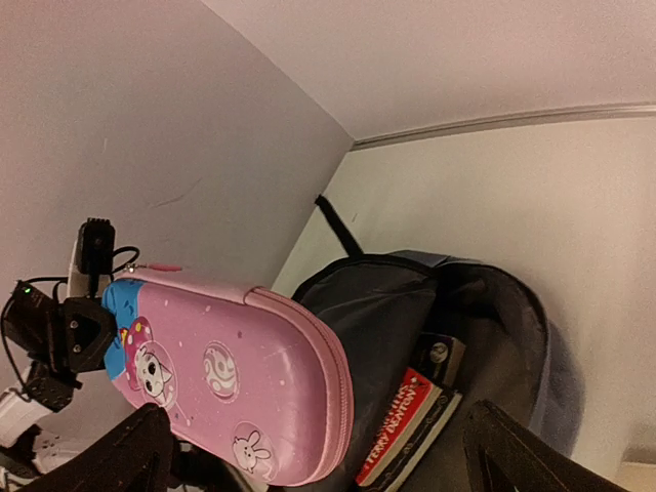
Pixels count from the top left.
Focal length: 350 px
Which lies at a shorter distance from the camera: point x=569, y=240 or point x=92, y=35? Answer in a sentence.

Of point x=569, y=240 and point x=92, y=35, nearest the camera position is point x=569, y=240.

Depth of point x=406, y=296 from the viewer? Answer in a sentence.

Measured from the camera, point x=406, y=296 is 35.2 centimetres away.

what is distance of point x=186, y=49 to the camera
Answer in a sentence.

From the lens, point x=186, y=49 is about 62.8 centimetres away.

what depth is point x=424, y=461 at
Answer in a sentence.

The z-distance from the camera to point x=424, y=461 is 31.0 centimetres.

